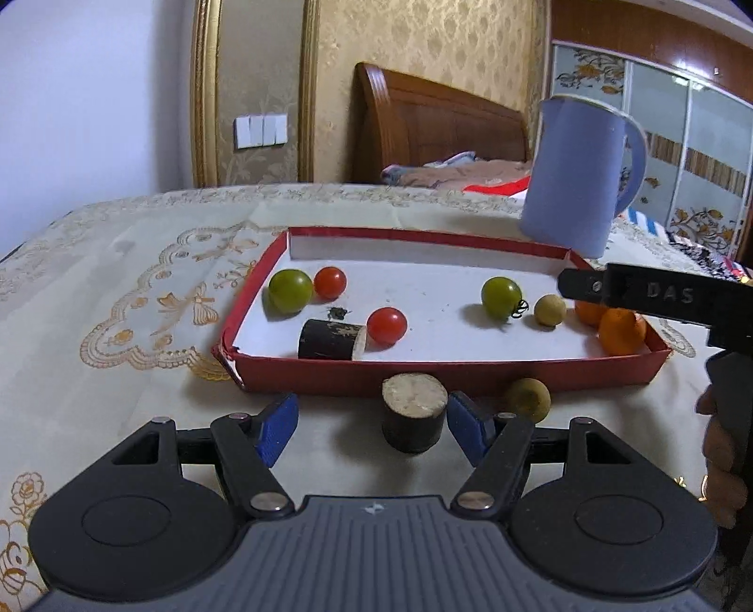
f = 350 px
Q1. With left and right reversed by mistake, which of the mandarin at <620, 328> or the green tomato at <291, 287> would be picked as 'the one on the right'?
A1. the green tomato

Q2. If a laser pointer held at the mandarin at <620, 328> put its dot on the green tomato at <291, 287>, in which direction across the image was it shining, right or left?
A2. left

